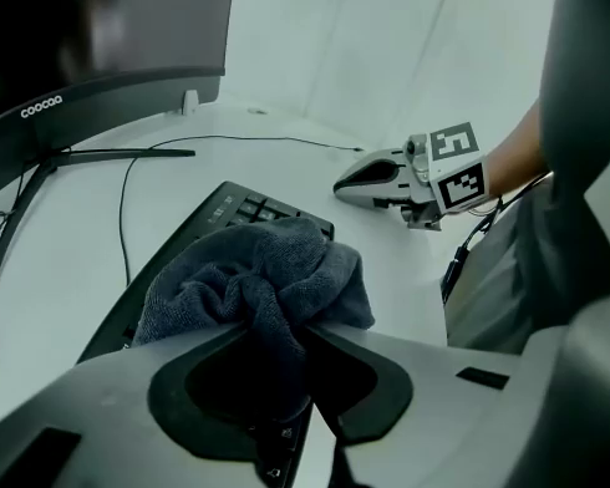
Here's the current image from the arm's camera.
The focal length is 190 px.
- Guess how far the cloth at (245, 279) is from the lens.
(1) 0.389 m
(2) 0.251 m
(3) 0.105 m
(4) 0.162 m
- (3) 0.105 m
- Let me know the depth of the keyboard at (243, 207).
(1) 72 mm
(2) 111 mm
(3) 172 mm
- (3) 172 mm
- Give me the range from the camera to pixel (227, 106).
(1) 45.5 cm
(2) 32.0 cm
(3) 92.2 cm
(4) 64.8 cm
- (1) 45.5 cm
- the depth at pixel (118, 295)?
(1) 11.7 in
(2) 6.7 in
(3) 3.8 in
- (3) 3.8 in
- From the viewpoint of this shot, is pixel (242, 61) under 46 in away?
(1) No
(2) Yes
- (2) Yes
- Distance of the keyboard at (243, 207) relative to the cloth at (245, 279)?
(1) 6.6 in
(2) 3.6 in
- (2) 3.6 in
